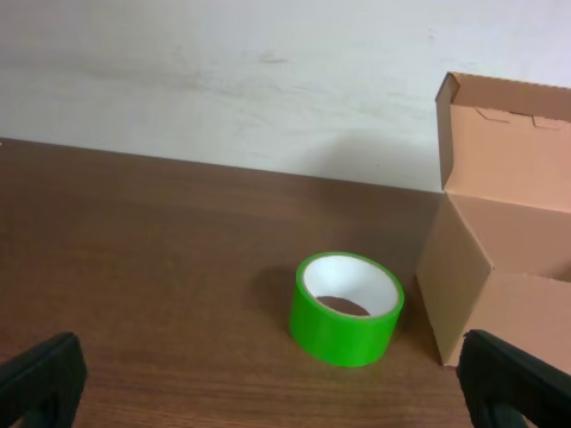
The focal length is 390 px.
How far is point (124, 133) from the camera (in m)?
0.621
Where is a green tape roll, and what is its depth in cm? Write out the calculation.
Pixel: (343, 338)
Endpoints: (295, 293), (394, 326)
Size in the image = √((394 - 295)² + (326 - 293)²) = 104 px
Real size ≈ 8.1 cm
Distance from the camera = focal length · real size / size in the image = 390 · 8.1 / 104 = 30.4 cm
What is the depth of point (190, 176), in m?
0.586
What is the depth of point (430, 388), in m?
0.300
